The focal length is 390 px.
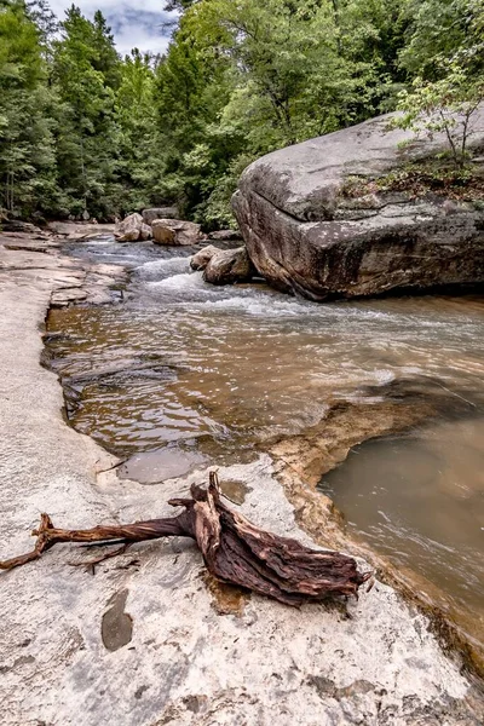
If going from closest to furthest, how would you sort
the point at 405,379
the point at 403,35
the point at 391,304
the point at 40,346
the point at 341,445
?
1. the point at 341,445
2. the point at 405,379
3. the point at 40,346
4. the point at 391,304
5. the point at 403,35

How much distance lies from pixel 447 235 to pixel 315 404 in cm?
559

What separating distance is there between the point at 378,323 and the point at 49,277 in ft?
24.5

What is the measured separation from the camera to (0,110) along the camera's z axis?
62.0ft

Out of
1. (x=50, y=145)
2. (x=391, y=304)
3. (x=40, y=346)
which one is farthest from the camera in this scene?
(x=50, y=145)

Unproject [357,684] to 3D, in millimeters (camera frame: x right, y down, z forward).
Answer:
(359, 997, 1209)

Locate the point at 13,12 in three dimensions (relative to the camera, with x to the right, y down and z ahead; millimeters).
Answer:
(-13850, -21270, 23656)

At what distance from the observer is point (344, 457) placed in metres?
2.71

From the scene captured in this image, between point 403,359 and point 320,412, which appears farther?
point 403,359

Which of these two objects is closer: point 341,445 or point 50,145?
point 341,445

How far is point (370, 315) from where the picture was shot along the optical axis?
6824mm

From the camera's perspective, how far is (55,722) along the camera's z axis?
1.09 meters

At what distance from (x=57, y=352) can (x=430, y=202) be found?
700 centimetres

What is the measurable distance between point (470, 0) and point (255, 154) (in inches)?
348

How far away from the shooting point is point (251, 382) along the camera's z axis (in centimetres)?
404

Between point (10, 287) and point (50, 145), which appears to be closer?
point (10, 287)

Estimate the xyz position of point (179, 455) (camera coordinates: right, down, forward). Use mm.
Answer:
(-442, 657, 2764)

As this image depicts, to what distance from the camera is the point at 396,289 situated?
7.74 meters

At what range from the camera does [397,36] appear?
1221 cm

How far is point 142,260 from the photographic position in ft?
44.3

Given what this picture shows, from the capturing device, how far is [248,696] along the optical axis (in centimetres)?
117

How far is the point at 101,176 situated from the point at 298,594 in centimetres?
3209

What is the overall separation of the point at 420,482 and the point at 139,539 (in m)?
1.69
